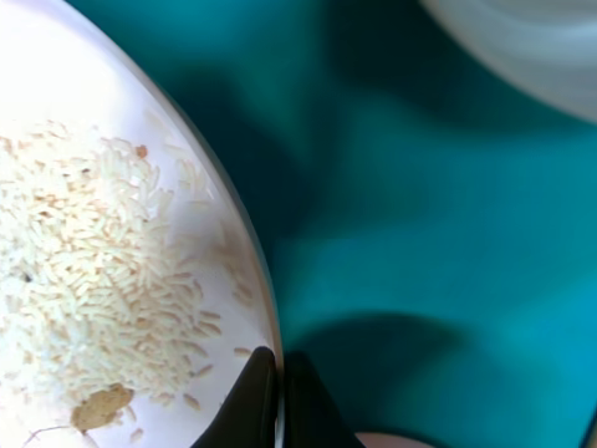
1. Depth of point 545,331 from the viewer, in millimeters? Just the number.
131
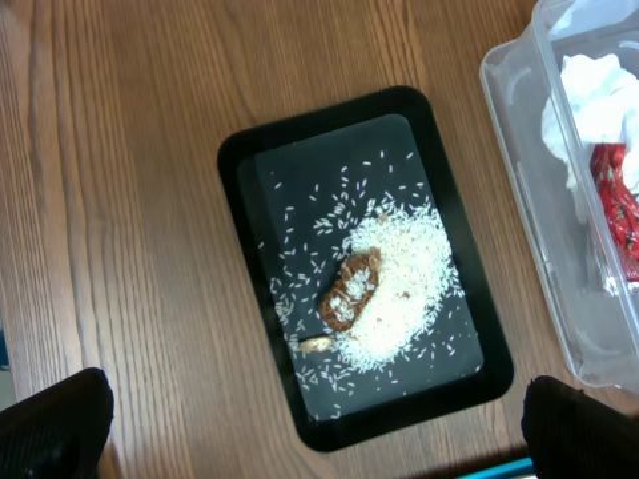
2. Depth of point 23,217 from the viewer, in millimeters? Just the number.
392
